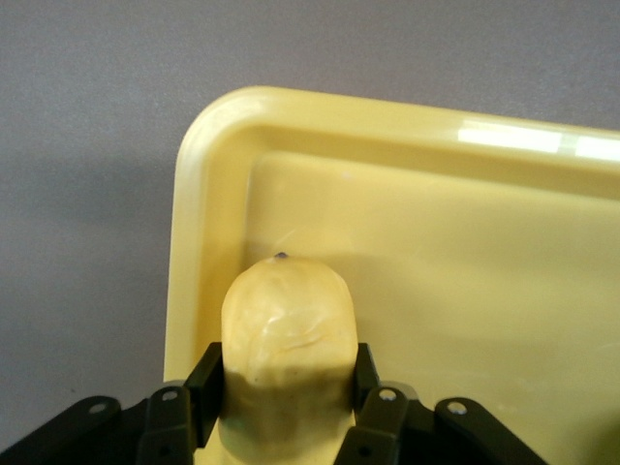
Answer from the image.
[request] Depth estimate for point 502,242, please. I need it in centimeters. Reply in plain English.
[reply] The z-distance from the camera to point 502,242 is 17.1 cm.
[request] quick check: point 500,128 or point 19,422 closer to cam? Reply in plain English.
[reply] Of point 19,422 and point 500,128, the one nearer the lens is point 500,128.
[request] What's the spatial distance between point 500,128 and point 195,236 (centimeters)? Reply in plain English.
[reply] A straight line from point 500,128 to point 195,236 would be 13.7 cm long.
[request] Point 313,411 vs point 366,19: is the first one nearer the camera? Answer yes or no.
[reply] Yes.
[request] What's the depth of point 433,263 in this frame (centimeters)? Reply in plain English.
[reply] Point 433,263 is at a depth of 17.7 cm.
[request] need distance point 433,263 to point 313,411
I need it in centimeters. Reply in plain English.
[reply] Point 433,263 and point 313,411 are 8.8 cm apart.
